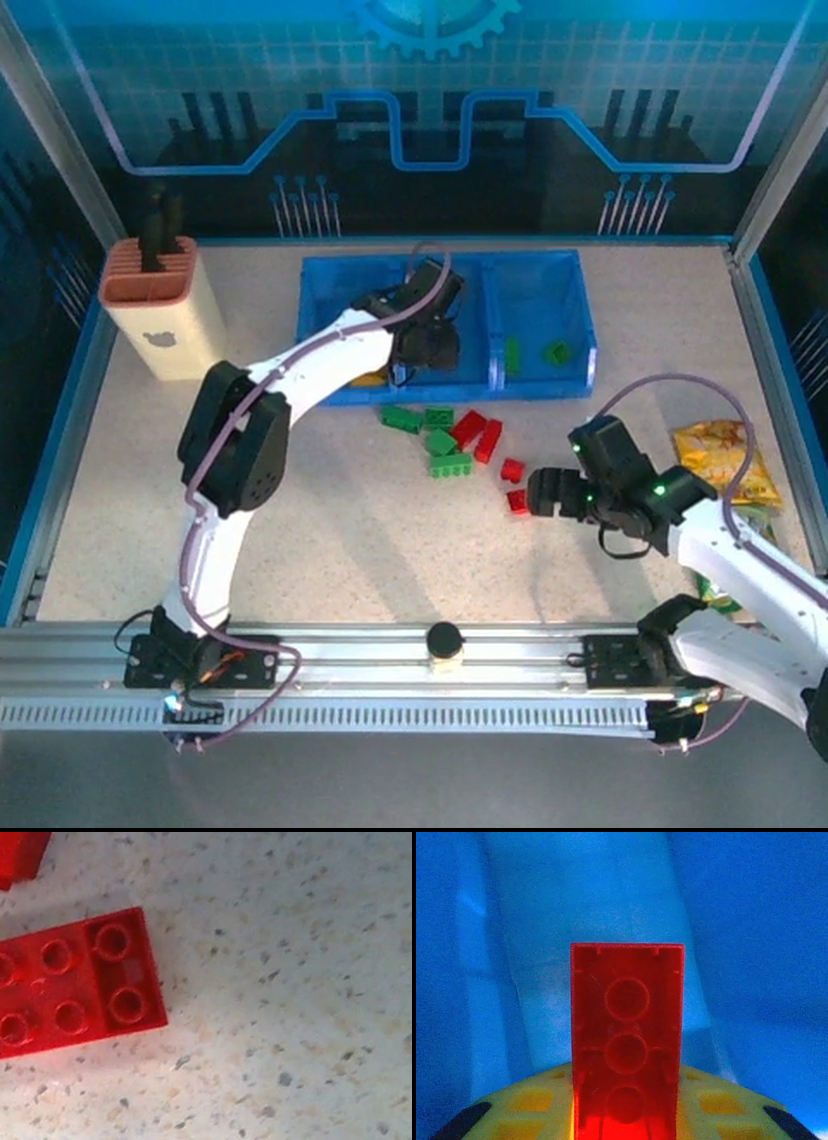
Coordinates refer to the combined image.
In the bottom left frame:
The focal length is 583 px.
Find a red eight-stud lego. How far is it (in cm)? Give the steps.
Position in the image: (49, 988)
Opposite edges: (34, 933), (60, 1047)
Size in pixels = √((60 - 34)² + (1047 - 933)²) = 117 px
Physical size ≈ 3.1 cm
Depth = focal length · physical size / size in pixels = 583 · 3.1 / 117 = 15.4 cm
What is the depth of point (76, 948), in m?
0.150
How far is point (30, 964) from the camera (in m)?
0.153
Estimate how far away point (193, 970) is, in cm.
16.4
